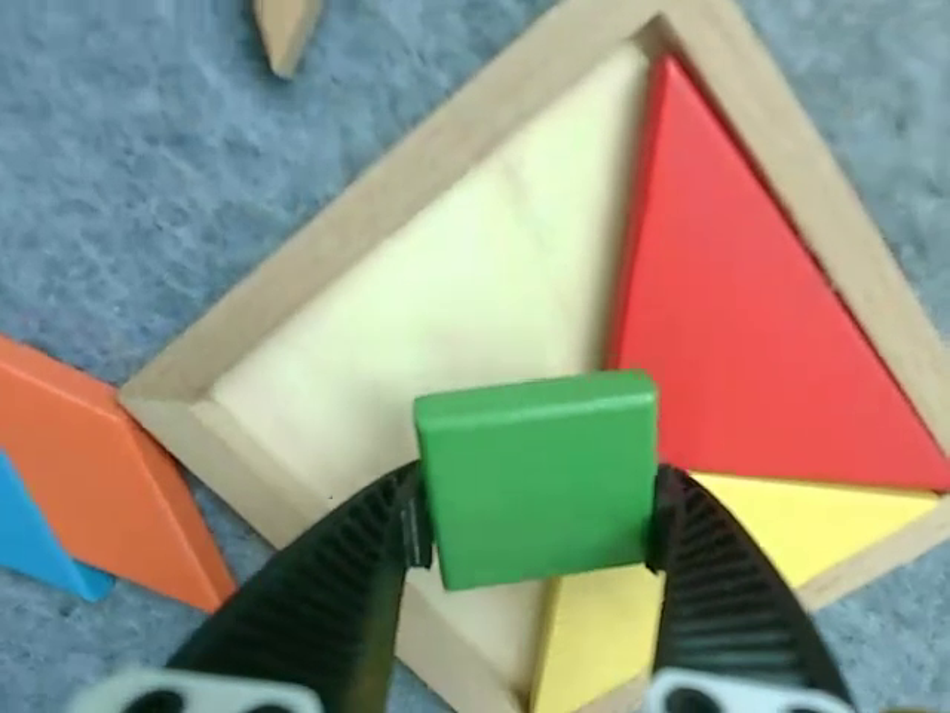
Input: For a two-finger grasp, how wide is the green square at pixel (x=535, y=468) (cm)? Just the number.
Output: 4.1
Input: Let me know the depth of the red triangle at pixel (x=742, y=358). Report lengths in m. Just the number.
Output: 0.113
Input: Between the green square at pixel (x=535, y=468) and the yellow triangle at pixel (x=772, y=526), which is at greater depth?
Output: yellow triangle
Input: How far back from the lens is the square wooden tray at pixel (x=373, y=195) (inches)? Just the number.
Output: 4.2
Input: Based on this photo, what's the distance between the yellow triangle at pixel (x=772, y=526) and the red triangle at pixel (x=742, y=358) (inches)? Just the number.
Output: 1.4
